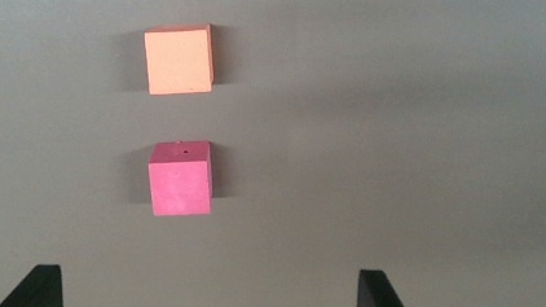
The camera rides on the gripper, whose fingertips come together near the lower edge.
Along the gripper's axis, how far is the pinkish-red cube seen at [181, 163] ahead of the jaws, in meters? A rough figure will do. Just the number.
0.34
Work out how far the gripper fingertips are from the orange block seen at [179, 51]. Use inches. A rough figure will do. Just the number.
13
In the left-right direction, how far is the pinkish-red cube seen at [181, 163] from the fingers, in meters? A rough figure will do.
left 0.05
